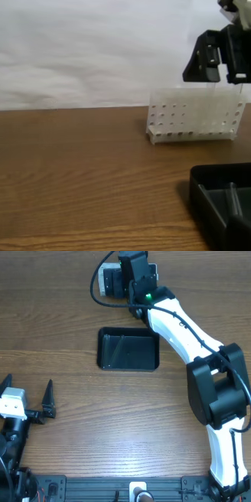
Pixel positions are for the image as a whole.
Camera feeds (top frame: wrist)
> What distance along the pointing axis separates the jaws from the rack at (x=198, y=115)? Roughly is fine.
0.38 m.
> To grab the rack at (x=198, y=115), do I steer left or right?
Right.
